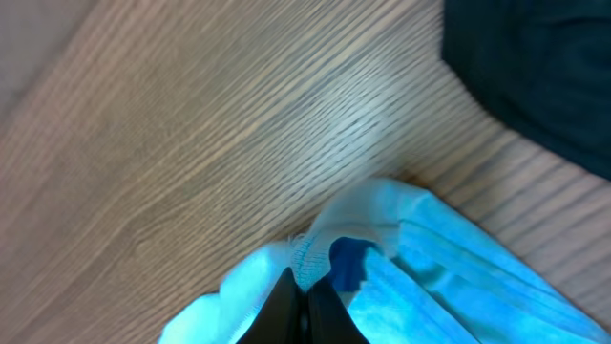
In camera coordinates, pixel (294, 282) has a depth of 8.1 cm.
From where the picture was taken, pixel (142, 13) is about 23.2 cm away.
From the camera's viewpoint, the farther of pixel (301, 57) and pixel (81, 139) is pixel (81, 139).
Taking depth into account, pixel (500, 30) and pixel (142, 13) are 24.1 cm apart.
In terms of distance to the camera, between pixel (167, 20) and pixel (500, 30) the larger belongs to pixel (167, 20).
